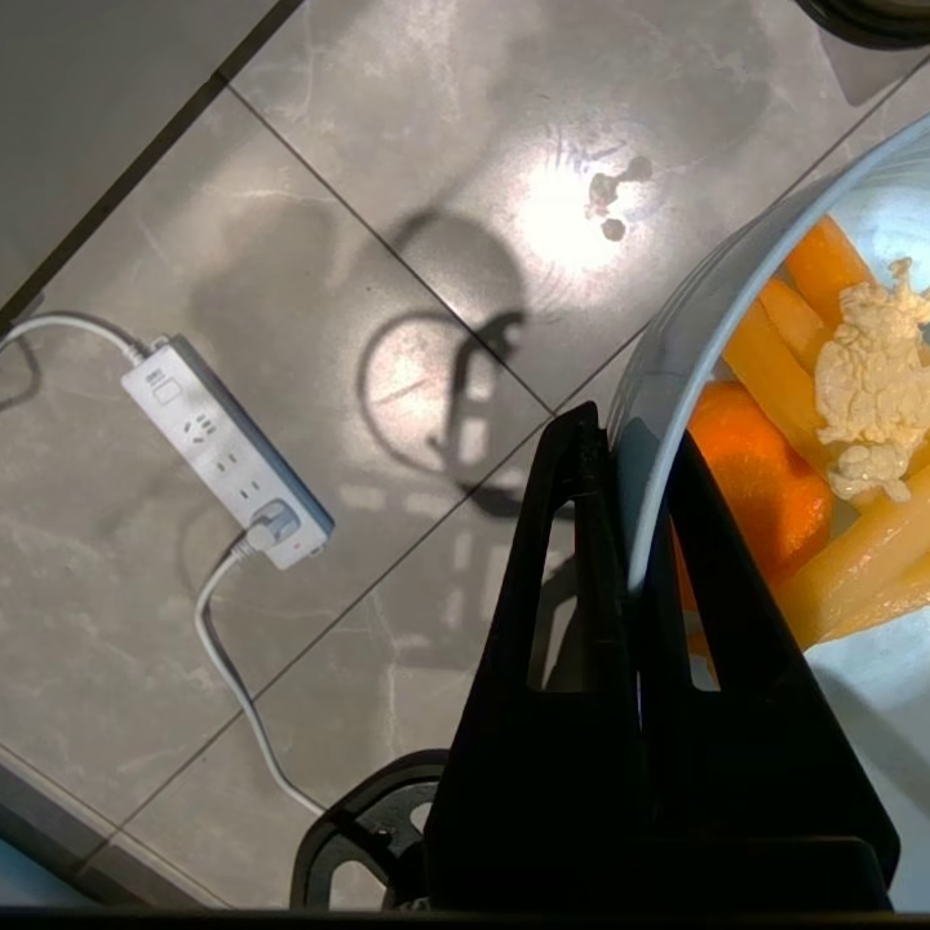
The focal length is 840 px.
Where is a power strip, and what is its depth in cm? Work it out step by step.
Pixel: (176, 389)
Opposite edges: (149, 357), (315, 553)
Apparent size = √((315 - 149)² + (553 - 357)²) = 257 px
Actual size ≈ 21.0 cm
Depth = focal length · actual size / apparent size = 840 · 21.0 / 257 = 68.6 cm
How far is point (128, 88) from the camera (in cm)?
47.9
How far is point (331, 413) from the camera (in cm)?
73.0
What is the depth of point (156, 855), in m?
0.854
